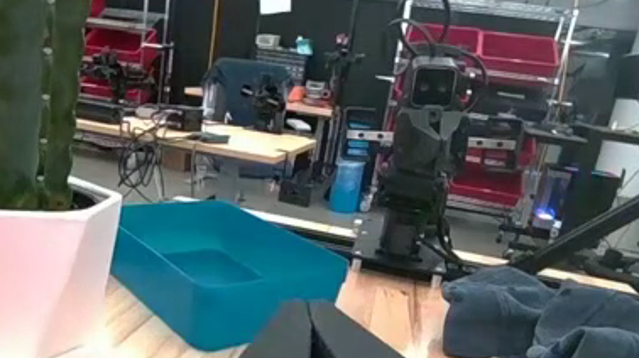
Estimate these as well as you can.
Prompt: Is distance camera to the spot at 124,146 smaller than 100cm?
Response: No

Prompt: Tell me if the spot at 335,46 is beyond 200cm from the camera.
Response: Yes

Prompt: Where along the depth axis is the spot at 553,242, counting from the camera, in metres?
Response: Approximately 0.768m

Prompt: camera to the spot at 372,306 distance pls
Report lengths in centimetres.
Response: Approximately 64.7cm

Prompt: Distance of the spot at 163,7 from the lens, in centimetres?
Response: Approximately 494.8cm

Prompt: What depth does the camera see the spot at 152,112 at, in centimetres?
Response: Approximately 245.5cm

